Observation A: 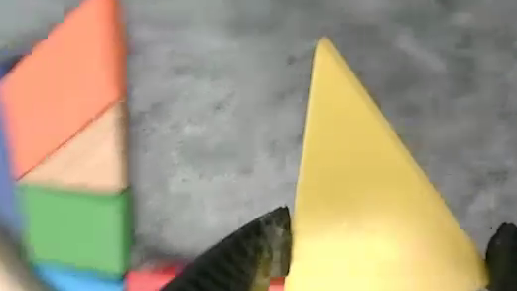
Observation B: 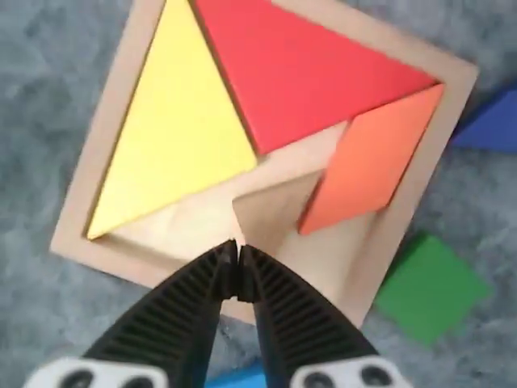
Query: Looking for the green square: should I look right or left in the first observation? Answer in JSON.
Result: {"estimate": "left"}
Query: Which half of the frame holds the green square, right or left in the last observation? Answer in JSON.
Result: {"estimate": "right"}
